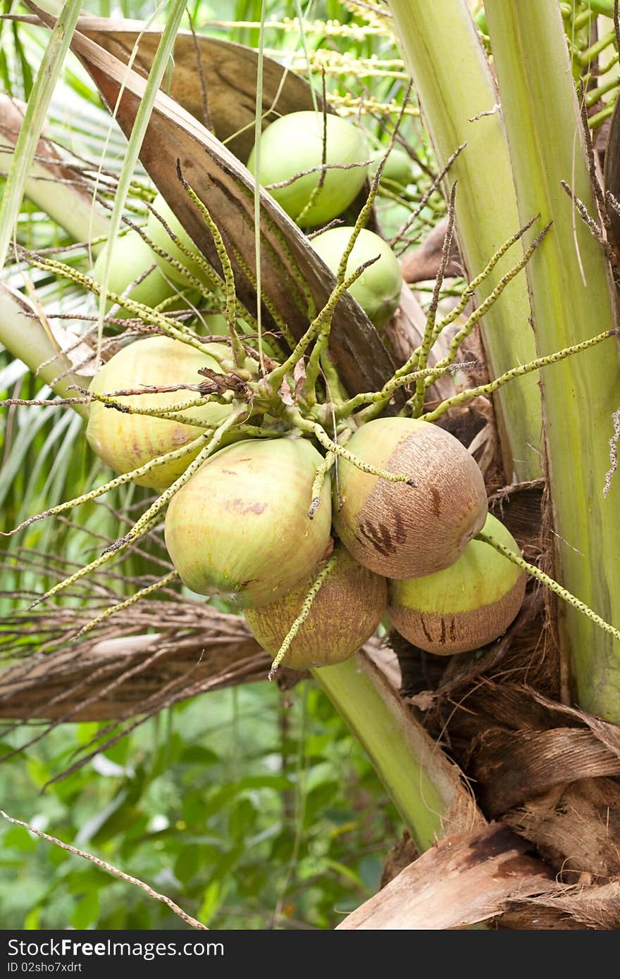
Measured from the camera, the green coconut located at x=250, y=522 is 145 cm away.
Measured from the camera, the surface at x=557, y=256 is 162 cm away.
Measured from the camera, the bunch of coconuts is 149 cm away.
Measured from the camera, the brown coconut located at x=406, y=508 is 150 cm away.
Measured from the camera, the surface at x=170, y=138 is 165 cm away.
Measured from the camera, the surface at x=404, y=763 is 204 cm away.
The surface at x=307, y=155 is at a depth of 188 cm.
